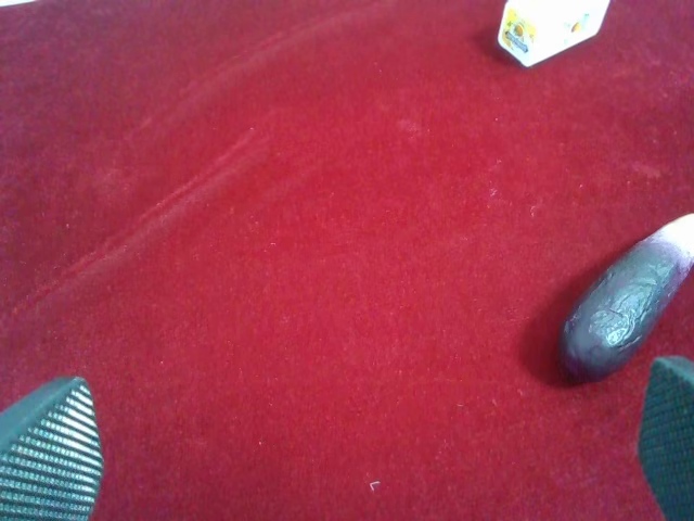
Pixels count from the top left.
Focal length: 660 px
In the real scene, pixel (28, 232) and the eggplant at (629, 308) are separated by 37.6 centimeters, point to point.
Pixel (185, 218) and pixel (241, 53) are 17.3 centimeters apart.
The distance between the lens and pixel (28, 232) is 44.1 centimeters.
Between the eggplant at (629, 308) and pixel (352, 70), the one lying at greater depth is pixel (352, 70).
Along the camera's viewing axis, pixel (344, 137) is 49.5 centimeters out.
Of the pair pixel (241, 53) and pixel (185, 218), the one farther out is pixel (241, 53).
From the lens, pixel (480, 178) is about 47.5 centimeters away.
